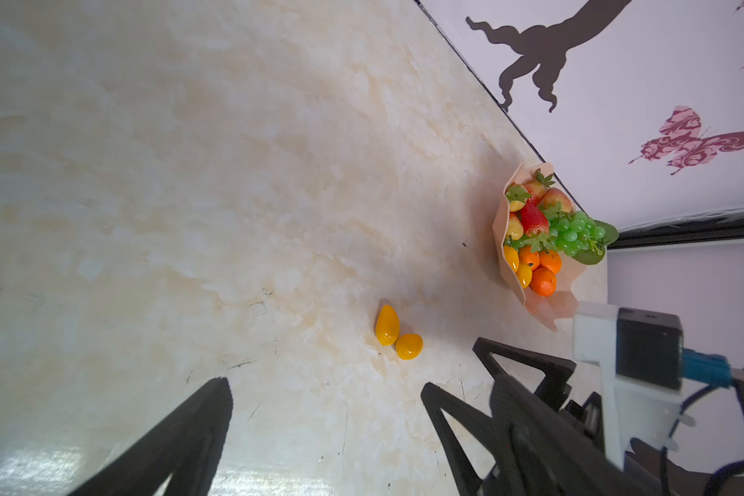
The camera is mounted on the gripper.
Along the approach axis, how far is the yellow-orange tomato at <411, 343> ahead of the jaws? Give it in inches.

6.4 inches

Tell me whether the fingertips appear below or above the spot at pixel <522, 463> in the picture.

Above

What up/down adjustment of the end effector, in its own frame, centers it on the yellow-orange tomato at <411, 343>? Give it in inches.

5.9 inches down

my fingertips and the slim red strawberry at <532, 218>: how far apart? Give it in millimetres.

433 millimetres

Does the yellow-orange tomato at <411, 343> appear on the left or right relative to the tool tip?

Right

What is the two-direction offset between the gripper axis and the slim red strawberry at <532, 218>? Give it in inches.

10.6 inches right, 3.1 inches down

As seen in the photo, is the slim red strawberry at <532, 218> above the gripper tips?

Yes

